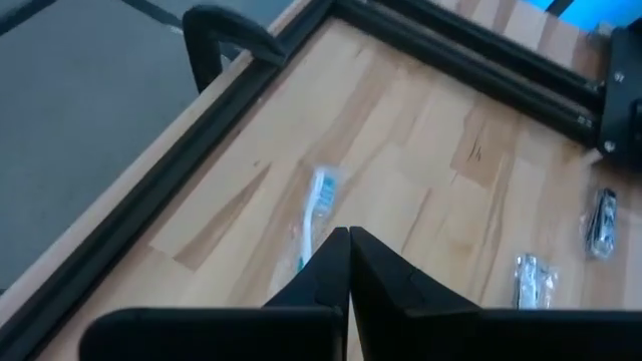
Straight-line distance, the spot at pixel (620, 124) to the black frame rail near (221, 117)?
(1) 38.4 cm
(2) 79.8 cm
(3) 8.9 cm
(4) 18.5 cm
(1)
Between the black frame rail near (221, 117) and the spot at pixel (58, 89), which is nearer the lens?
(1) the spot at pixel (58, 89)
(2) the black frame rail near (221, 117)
(2)
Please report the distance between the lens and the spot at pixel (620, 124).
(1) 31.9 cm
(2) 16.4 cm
(1)
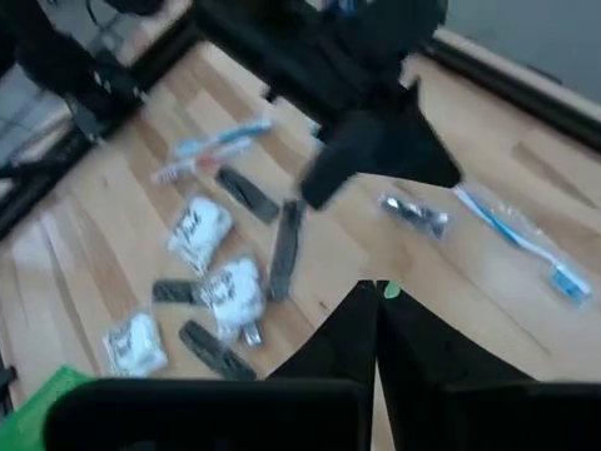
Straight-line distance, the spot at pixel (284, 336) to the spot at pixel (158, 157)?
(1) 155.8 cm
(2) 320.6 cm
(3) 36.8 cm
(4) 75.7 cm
(3)
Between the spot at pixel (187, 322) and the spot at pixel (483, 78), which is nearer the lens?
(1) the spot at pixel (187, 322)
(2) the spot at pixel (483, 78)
(2)
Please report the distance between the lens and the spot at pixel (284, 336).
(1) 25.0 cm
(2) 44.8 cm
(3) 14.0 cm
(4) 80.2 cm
(2)
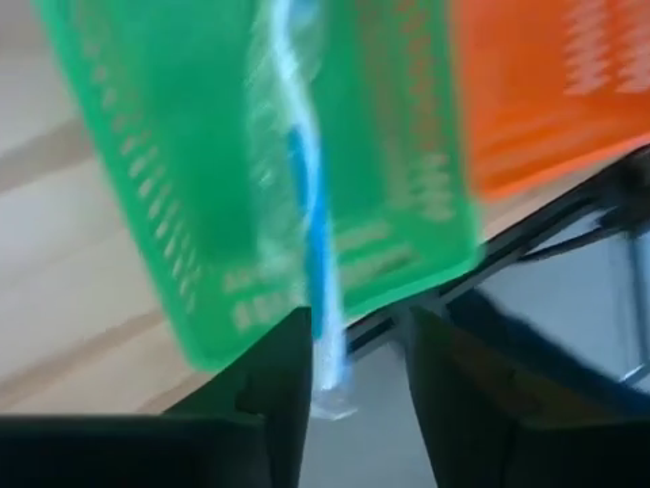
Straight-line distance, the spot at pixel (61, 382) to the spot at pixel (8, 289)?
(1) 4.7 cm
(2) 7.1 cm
(1)
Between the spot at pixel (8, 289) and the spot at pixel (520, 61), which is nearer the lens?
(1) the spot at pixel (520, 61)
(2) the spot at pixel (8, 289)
(2)
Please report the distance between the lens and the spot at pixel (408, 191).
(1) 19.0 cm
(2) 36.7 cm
(1)
